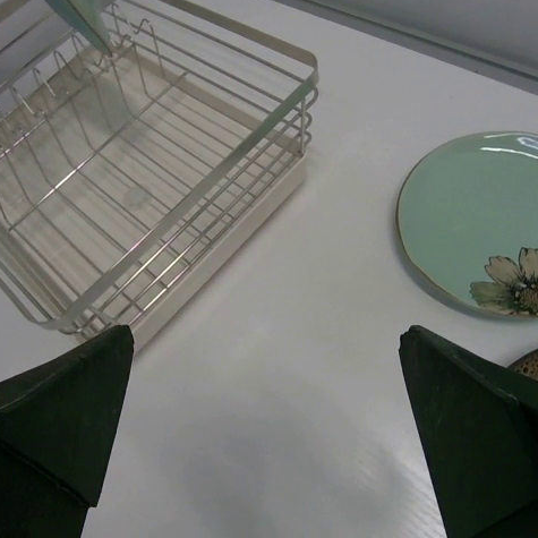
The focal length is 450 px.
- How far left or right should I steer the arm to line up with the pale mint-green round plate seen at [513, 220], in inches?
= 9.1 to the right
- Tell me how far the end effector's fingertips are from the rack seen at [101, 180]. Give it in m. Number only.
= 0.440
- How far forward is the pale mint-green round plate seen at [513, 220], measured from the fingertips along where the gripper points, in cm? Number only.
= 22.7
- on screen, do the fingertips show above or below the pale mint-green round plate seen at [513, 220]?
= below
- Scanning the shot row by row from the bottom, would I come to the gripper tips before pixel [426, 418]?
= no
